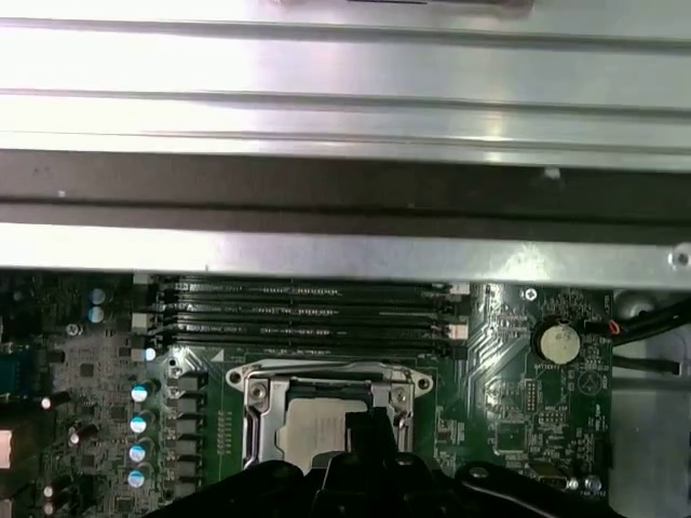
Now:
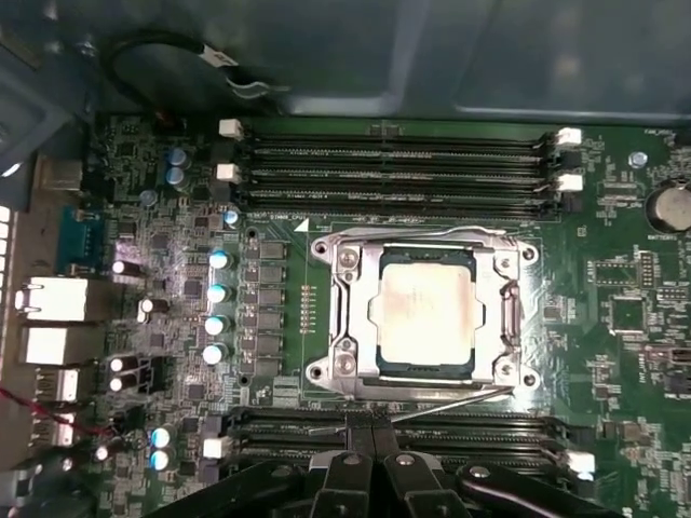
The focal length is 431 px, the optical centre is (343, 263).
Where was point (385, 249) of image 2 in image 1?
[292, 382]
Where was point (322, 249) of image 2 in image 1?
[236, 379]
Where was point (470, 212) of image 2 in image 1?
[371, 345]
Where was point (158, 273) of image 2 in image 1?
[86, 400]
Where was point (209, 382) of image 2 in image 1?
[137, 497]
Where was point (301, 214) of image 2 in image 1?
[217, 345]
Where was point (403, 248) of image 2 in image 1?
[308, 382]
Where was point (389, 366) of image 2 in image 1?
hidden
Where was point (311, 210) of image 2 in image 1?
[225, 343]
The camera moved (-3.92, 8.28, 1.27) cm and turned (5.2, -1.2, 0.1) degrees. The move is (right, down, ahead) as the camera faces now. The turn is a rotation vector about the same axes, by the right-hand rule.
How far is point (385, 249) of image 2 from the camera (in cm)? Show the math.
In image 1: (292, 382)
Lens distortion: small
Corrected for the turn = (292, 382) rotated by (-5.2, 1.2, -0.1) degrees = (300, 425)
Shift in y = 425 - 249 = 176 px
Pixels from centre = 425 - 263 = 162 px
Depth = (focal length * move down - pixels from centre * move ahead) / shift = (431 * 8.28 - 162 * 1.27) / 176 = (3568.68 - 205.74) / 176 = 3362.94 / 176 = 19.1 cm
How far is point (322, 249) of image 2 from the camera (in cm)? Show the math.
In image 1: (236, 379)
Lens distortion: small
Corrected for the turn = (236, 379) rotated by (-5.2, 1.2, -0.1) degrees = (243, 422)
Shift in y = 422 - 249 = 173 px
Pixels from centre = 422 - 263 = 159 px
Depth = (focal length * move down - pixels from centre * move ahead) / shift = (431 * 8.28 - 159 * 1.27) / 173 = (3568.68 - 201.93) / 173 = 3366.75 / 173 = 19.5 cm
